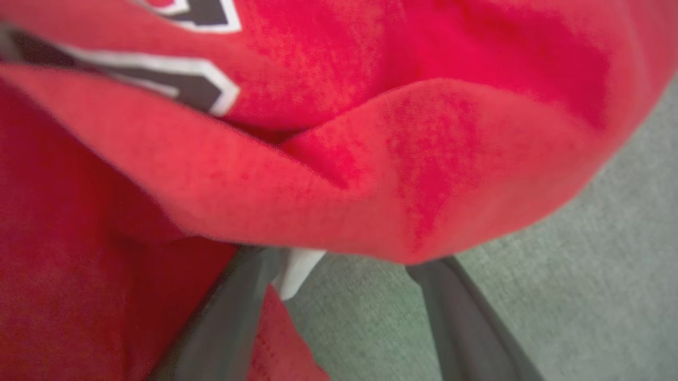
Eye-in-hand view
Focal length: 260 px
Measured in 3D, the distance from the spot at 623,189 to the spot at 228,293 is 15 cm.
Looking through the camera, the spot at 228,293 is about 6 cm away.
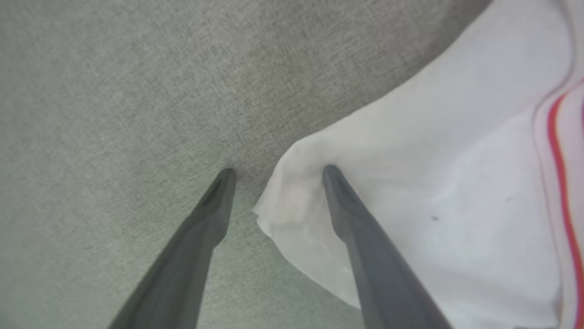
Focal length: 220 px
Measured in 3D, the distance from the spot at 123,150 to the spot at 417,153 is 14 cm.
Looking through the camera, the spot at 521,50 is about 8 cm away.
